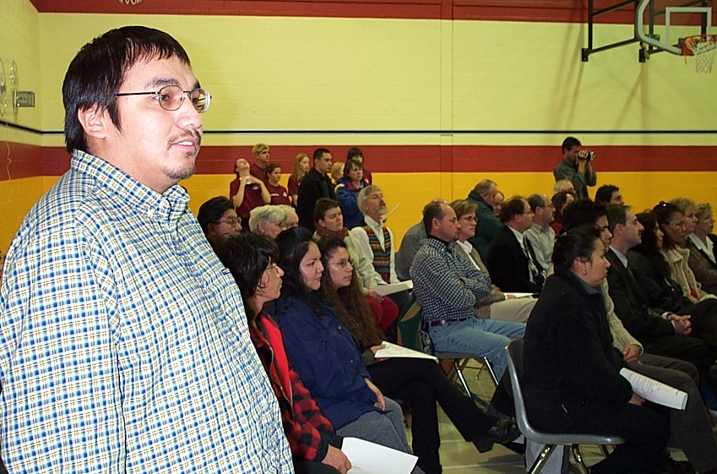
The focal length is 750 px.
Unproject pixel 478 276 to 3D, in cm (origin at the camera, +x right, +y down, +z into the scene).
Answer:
(75, 25, 467)

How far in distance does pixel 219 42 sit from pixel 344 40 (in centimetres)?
144

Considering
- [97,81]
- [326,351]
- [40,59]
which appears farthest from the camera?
[40,59]

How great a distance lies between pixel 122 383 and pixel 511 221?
484 centimetres

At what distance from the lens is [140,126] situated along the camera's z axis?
117 cm

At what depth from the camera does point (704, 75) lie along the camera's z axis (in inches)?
379

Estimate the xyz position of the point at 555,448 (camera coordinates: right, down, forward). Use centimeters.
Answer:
(90, 96, 343)

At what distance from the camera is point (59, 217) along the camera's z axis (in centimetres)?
104

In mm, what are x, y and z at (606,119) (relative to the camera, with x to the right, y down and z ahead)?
(3114, -1473, 9441)

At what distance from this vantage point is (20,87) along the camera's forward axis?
684cm

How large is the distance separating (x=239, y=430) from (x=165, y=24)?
25.7 ft

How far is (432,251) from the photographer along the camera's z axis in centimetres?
453

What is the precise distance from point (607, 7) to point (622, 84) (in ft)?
3.16

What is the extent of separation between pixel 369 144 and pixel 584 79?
2866 millimetres

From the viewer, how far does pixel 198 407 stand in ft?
3.64

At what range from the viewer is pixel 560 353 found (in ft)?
10.5

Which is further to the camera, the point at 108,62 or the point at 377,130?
the point at 377,130

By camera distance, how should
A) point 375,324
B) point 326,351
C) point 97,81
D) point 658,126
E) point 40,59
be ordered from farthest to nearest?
point 658,126 > point 40,59 > point 375,324 > point 326,351 > point 97,81

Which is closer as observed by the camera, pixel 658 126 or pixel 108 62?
pixel 108 62

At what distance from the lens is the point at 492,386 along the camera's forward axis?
17.4 ft

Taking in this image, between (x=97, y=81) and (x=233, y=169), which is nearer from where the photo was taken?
(x=97, y=81)

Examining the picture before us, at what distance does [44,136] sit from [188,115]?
292 inches

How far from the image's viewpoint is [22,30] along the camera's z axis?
6.96 metres
